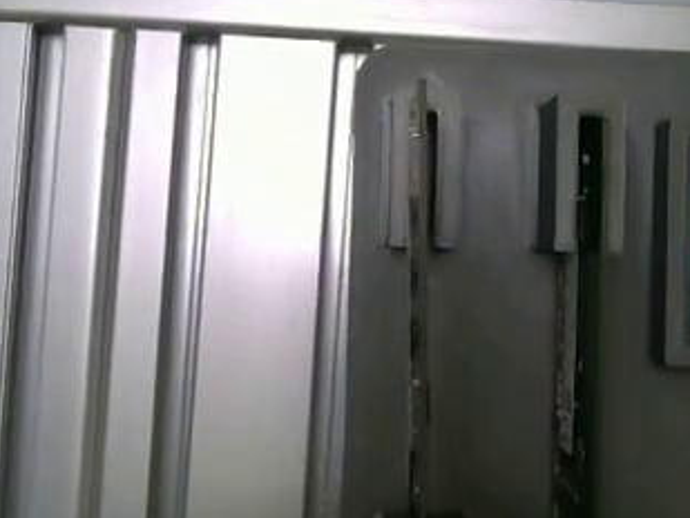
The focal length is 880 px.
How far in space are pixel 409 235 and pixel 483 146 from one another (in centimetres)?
3.3

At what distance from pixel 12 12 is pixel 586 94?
0.488 ft

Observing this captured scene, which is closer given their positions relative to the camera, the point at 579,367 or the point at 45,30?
the point at 579,367

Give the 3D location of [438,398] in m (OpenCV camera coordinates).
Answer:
(0.023, 0.034, 0.217)

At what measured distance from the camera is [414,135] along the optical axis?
19.9cm

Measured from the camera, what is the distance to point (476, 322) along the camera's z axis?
0.711 ft

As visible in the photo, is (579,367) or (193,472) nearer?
(579,367)

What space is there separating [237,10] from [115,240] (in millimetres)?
67

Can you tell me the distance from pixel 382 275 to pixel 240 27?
74 millimetres

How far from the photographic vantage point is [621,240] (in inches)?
7.60

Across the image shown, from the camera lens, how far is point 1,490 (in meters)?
0.23

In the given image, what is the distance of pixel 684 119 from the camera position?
0.21 meters

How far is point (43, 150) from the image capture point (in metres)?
0.23

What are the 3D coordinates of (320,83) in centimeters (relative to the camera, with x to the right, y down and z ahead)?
(-0.6, -4.5, 22.5)

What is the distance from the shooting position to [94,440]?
230mm

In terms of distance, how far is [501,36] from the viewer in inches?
8.69

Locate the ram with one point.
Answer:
[418,338]
